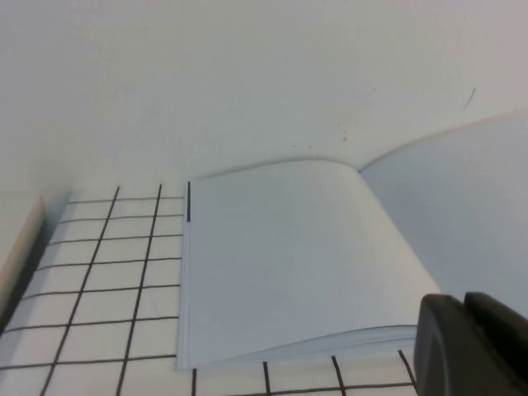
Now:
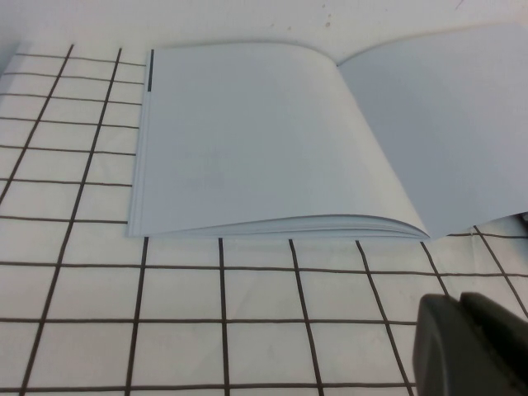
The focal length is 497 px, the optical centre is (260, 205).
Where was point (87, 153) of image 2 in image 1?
[137, 289]
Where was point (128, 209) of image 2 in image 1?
[176, 341]
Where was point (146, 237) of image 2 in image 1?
[194, 369]
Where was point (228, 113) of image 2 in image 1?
[261, 234]
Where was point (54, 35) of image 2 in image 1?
[102, 181]
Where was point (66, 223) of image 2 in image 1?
[120, 363]
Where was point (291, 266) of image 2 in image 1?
[336, 384]
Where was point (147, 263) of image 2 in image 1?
[197, 395]
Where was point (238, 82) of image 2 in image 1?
[267, 202]
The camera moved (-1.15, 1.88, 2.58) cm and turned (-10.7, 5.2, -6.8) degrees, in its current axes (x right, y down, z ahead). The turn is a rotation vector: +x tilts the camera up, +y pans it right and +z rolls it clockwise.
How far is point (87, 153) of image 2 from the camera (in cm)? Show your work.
Match in image 1: (137, 289)
Lens distortion: small
Corrected for the turn = (137, 289) rotated by (10.7, -5.2, 6.8) degrees = (86, 179)
Shift in y = 179 − 153 = 26 px
Pixels from centre = 179 − 205 = -26 px
Depth = (focal length × move down − pixels from centre × move ahead) / shift = (497 × 1.88 − (-26) × 2.58) / 26 = (934.36 − (-67.08)) / 26 = 1001.44 / 26 = 38.5 cm
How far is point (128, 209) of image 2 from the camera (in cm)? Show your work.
Match in image 1: (176, 341)
Lens distortion: small
Corrected for the turn = (176, 341) rotated by (10.7, -5.2, 6.8) degrees = (122, 234)
Shift in y = 234 − 209 = 25 px
Pixels from centre = 234 − 205 = 29 px
Depth = (focal length × move down − pixels from centre × move ahead) / shift = (497 × 1.88 − 29 × 2.58) / 25 = (934.36 − 74.82) / 25 = 859.54 / 25 = 34.4 cm
